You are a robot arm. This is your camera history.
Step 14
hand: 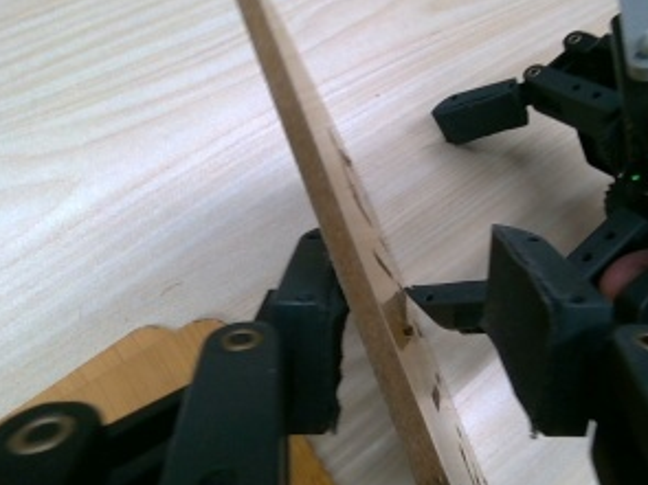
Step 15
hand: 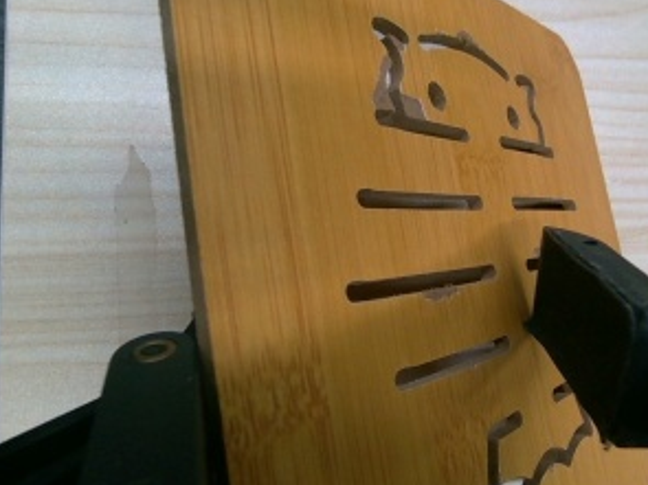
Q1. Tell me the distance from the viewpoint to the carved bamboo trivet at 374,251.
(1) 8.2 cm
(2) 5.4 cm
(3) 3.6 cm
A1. 1

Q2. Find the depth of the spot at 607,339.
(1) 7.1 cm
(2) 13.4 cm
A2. 1

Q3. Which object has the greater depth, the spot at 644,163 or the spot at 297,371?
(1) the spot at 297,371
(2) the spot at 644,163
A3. 2

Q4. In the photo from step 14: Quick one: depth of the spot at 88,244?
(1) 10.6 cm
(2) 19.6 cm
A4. 2

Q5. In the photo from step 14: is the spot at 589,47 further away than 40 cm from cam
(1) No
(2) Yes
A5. 1

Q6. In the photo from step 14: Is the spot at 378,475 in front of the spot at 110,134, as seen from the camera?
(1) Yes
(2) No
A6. 1

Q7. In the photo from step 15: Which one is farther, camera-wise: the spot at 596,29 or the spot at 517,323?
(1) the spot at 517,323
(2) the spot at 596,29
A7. 2

